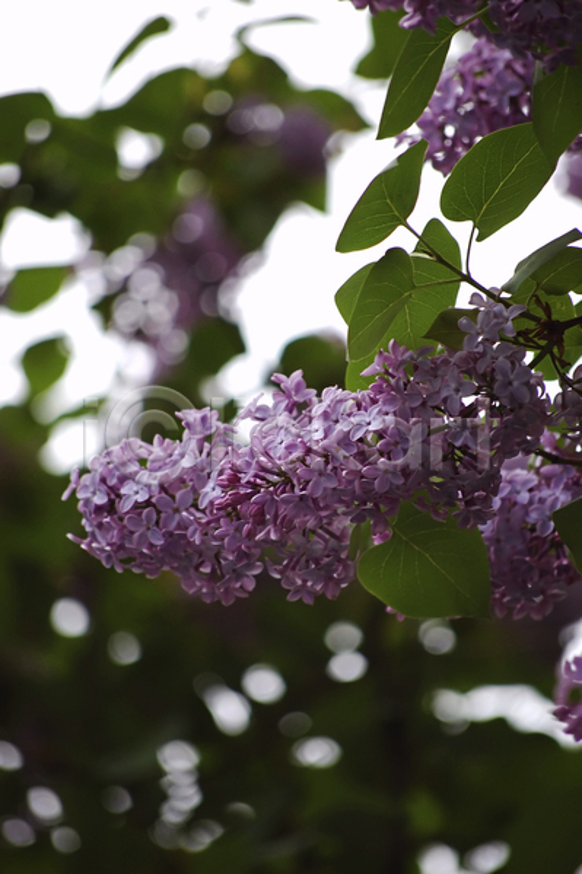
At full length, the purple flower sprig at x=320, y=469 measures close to 0.166 meters.
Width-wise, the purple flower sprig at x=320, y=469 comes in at 0.073 meters.
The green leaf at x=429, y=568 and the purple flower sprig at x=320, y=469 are 0.073 meters apart.
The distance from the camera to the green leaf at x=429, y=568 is 0.491 meters.
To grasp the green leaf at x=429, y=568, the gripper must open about 0.047 meters.
